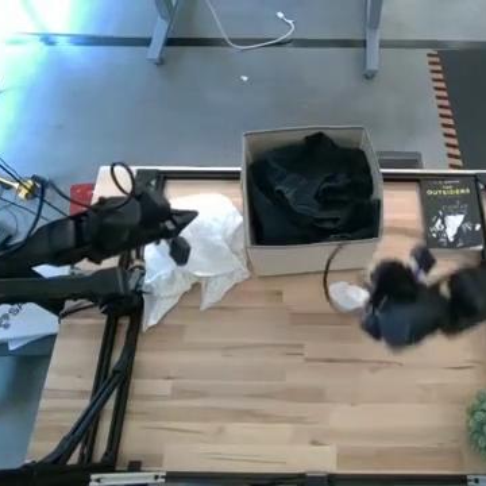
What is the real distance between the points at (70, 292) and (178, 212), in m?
0.277
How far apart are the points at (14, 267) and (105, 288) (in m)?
0.196
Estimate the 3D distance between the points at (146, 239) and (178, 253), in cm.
6.8
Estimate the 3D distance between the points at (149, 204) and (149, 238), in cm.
6.9
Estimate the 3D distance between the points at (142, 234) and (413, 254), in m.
0.486
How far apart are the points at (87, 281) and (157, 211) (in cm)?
27.8
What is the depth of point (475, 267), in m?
0.599
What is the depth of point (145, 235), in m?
0.792
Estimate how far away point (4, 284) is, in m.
0.820
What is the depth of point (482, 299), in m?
0.580
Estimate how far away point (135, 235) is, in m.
0.778
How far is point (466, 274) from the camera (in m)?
0.595
